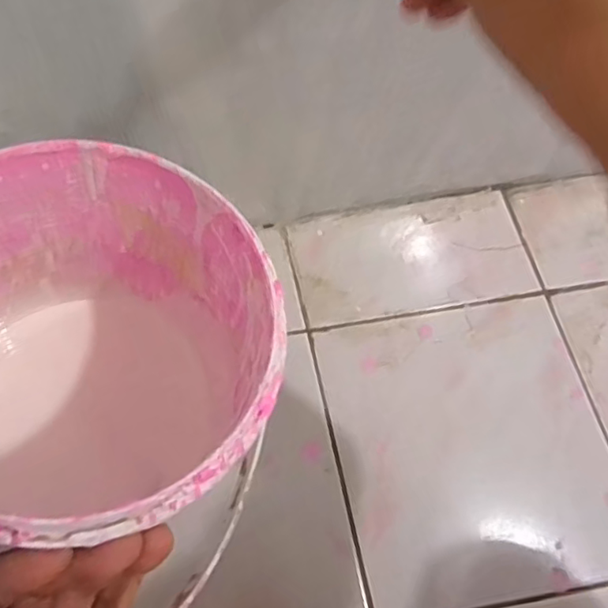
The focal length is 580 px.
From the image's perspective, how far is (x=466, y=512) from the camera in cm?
69.5

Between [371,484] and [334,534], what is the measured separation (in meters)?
0.067

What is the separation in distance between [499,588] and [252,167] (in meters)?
0.501

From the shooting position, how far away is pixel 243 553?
626 mm

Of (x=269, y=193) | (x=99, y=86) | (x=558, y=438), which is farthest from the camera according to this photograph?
(x=558, y=438)

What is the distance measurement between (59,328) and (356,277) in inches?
16.36

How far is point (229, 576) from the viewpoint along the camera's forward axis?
2.016 ft

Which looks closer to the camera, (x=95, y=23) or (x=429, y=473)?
(x=95, y=23)

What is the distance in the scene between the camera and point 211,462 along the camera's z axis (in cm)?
22.4

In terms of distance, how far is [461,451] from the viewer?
2.332 feet

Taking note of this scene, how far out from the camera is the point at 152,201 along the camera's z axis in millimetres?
310

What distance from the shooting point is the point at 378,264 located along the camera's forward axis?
2.458 feet

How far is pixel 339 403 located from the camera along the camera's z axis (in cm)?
68.9

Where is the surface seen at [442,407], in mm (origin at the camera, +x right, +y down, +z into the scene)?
(153, 112, 718)

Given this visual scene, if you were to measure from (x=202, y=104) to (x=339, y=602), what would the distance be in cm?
50.2

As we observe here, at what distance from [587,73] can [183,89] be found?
0.322 m

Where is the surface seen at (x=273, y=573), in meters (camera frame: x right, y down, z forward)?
(-0.036, 0.267, 0.629)

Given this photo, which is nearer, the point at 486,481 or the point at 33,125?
the point at 33,125

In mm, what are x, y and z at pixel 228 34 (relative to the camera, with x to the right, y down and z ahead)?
(-55, -199, 402)

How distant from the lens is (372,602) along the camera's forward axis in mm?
638

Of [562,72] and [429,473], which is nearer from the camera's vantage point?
[562,72]

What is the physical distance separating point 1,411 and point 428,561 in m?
0.479

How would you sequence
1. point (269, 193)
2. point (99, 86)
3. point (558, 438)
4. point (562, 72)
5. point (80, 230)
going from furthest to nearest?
point (558, 438) → point (269, 193) → point (99, 86) → point (80, 230) → point (562, 72)
